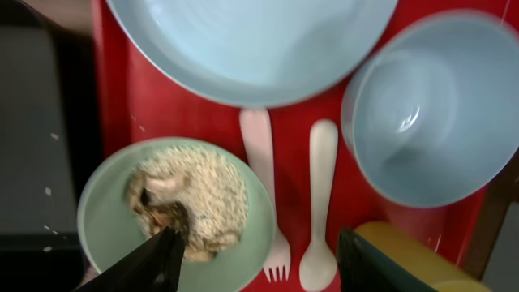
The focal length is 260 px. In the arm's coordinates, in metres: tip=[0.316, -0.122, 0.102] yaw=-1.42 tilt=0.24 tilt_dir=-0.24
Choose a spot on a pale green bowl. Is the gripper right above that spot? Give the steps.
Pale green bowl: pixel (110, 234)
Where the gripper would land: (246, 163)
Offset right in the image ~ -0.093 m
Offset up in the image ~ -0.044 m
Image right, in the arm's axes = (cos(yaw), sin(yaw)) = (cos(-1.42), sin(-1.42)) = (0.150, -0.989)
Image up, in the arm's axes = (-sin(yaw), cos(yaw)) = (0.989, 0.150)
Move = offset right * image right + offset up * image up = -0.093 * (0.150, -0.989) + (-0.044) * (0.989, 0.150) = (-0.057, 0.085) m
New position = tip + move = (0.316, -0.122) + (-0.057, 0.085) = (0.259, -0.037) m
Distance to move = sqrt((-0.057)**2 + 0.085**2) = 0.102 m
Lined up (within 0.02 m)? 0.102 >= 0.02, so no
